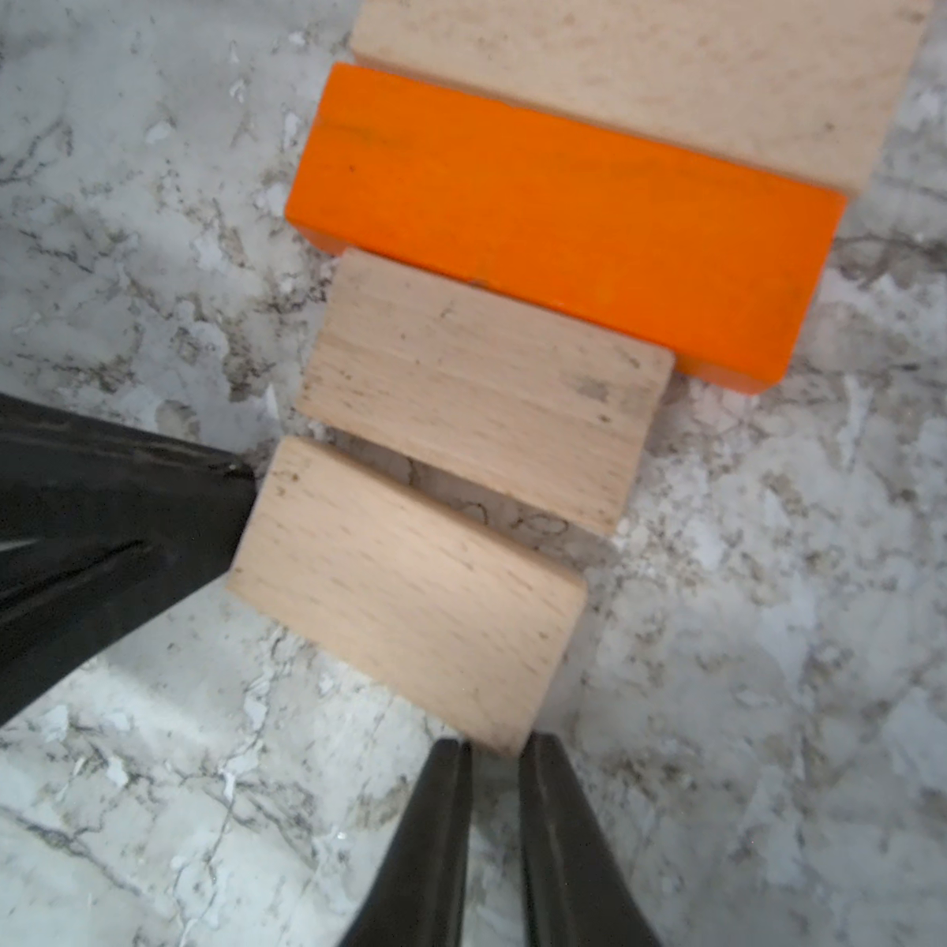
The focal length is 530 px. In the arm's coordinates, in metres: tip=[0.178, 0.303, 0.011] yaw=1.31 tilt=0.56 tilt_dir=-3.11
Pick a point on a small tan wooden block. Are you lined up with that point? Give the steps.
Small tan wooden block: at (447, 609)
Where the gripper would land: (480, 770)
Gap right in the picture ≈ -0.004 m
Gap up in the picture ≈ 0.029 m
Picture right, in the arm's axes = (cos(yaw), sin(yaw)) = (cos(1.31), sin(1.31)) = (0.258, 0.966)
Picture up, in the arm's axes = (-sin(yaw), cos(yaw)) = (-0.966, 0.258)
Move = gap right × picture right + gap up × picture up = -0.004 × (0.258, 0.966) + 0.029 × (-0.966, 0.258) = (-0.029, 0.004) m
Target = tip + move = (0.178, 0.303) + (-0.029, 0.004) = (0.149, 0.307) m
Length of the move = √((-0.029)² + 0.004²) = 0.029 m
Lined up (within 0.02 m)? 0.029 ≥ 0.02, so no
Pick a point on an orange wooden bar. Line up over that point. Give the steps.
Orange wooden bar: at (626, 231)
Where the gripper would land: (480, 770)
Gap right in the picture ≈ 0.026 m
Gap up in the picture ≈ 0.085 m
Picture right, in the arm's axes = (cos(yaw), sin(yaw)) = (cos(1.31), sin(1.31)) = (0.258, 0.966)
Picture up, in the arm's axes = (-sin(yaw), cos(yaw)) = (-0.966, 0.258)
Move = gap right × picture right + gap up × picture up = 0.026 × (0.258, 0.966) + 0.085 × (-0.966, 0.258) = (-0.075, 0.047) m
Target = tip + move = (0.178, 0.303) + (-0.075, 0.047) = (0.103, 0.350) m
Length of the move = √((-0.075)² + 0.047²) = 0.089 m
Lined up before moving (within 0.02 m)? 0.089 ≥ 0.02, so no
